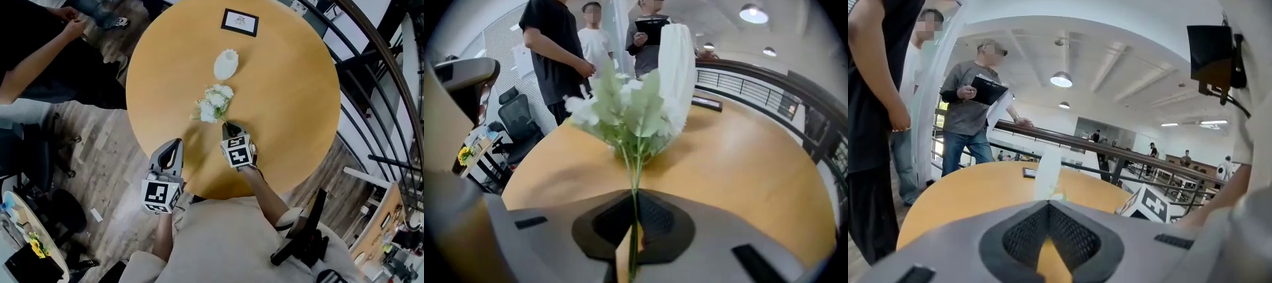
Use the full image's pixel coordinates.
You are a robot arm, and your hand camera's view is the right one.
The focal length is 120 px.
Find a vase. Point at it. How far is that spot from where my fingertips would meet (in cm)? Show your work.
Where the fingertips would meet: pixel (1053, 199), depth ~ 11.0 cm
Vase: pixel (1049, 173), depth ~ 25.6 cm
Ahead = object depth - fingertip depth = 25.6 - 11.0 = 14.6 cm
Right of the fingertips ~ 0.0 cm
Down from the fingertips ~ 1.0 cm
Straight-line distance = sqrt(ahead**2 + right**2 + down**2) = sqrt(14.6**2 + 0.0**2 + 1.0**2) = 14.6 cm
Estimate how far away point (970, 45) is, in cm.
183.0
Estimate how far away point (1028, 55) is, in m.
2.395
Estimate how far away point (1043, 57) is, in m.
2.431
